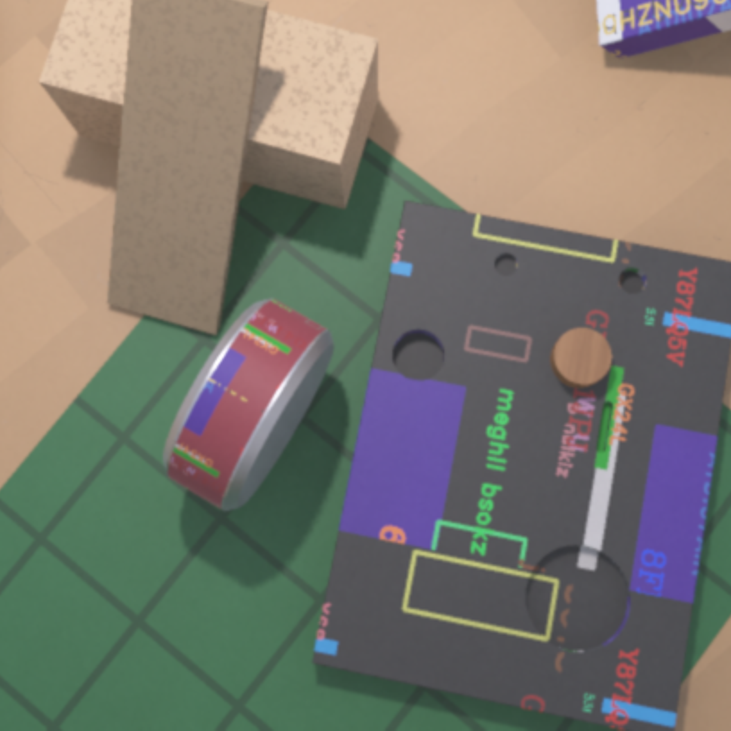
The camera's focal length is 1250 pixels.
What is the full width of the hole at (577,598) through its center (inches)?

Roughly 1.7 in

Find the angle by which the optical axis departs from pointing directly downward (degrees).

Roughly 8°

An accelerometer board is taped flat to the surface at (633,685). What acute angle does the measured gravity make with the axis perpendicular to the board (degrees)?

Roughly 0°

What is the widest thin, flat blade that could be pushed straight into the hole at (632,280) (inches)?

Roughly 0.5 in

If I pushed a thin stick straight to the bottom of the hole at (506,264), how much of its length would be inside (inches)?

Roughly 0.2 in

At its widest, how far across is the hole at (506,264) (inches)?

Roughly 0.4 in

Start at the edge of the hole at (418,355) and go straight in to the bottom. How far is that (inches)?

Roughly 0.4 in

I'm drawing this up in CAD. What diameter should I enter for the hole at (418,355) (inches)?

Roughly 0.9 in

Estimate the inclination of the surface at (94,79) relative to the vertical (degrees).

Roughly 90°

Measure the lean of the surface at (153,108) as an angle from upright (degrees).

Roughly 44°

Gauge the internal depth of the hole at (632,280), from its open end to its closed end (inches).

Roughly 0.3 in

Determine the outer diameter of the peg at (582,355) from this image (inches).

Roughly 0.9 in

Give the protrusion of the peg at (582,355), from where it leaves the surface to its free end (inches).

Roughly 0.5 in

